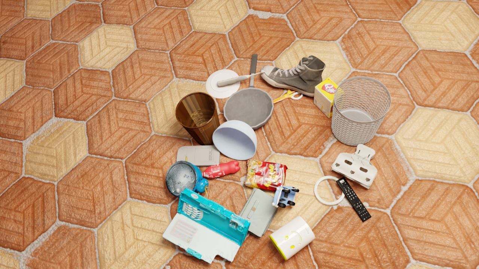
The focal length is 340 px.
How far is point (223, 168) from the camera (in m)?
1.113
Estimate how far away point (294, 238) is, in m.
0.942
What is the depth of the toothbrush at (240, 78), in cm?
125.5
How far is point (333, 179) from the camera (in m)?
1.054
